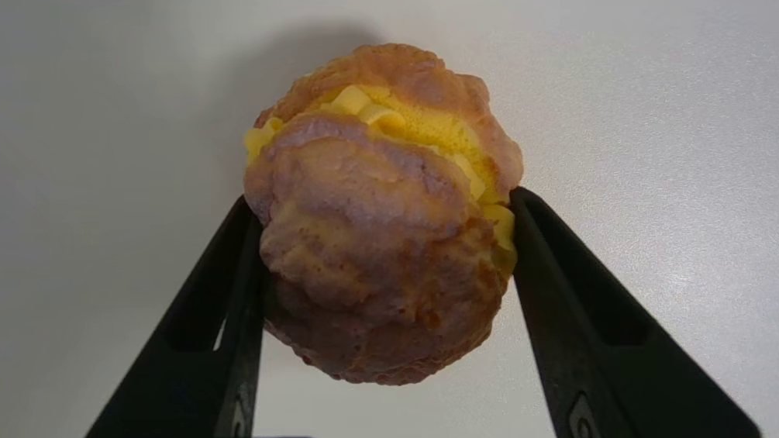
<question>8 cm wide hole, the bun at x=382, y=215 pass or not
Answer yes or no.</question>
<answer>yes</answer>
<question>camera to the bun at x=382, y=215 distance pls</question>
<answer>I'd say 8.7 cm.</answer>
